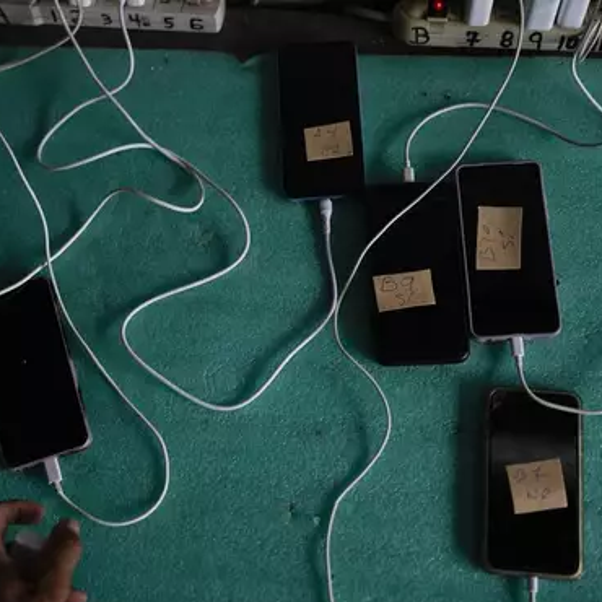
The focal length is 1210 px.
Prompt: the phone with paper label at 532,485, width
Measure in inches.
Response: 3.0 inches

